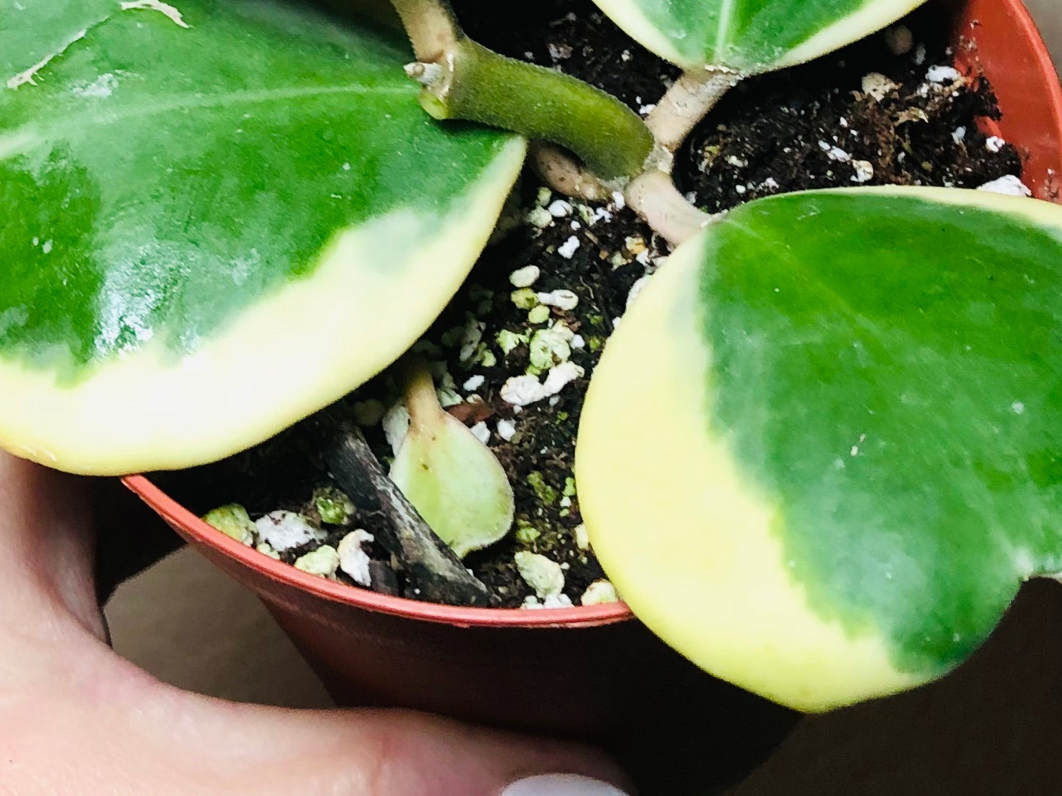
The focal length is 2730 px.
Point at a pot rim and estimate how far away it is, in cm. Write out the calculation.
Location: (556, 616)
Edge pixels: (299, 590), (1057, 88)
Apparent span = √((1057 - 299)² + (590 - 88)²) = 909 px
True span ≈ 9.7 cm
Depth = focal length · true span / apparent span = 2730 · 9.7 / 909 = 29.1 cm
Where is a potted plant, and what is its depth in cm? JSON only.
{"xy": [446, 179], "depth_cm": 28.3}
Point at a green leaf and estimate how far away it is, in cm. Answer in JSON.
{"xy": [908, 438], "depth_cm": 25.9}
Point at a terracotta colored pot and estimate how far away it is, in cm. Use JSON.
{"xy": [611, 643], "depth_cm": 30.3}
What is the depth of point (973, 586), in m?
0.253
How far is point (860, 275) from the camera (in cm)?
27.2
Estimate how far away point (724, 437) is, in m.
0.262
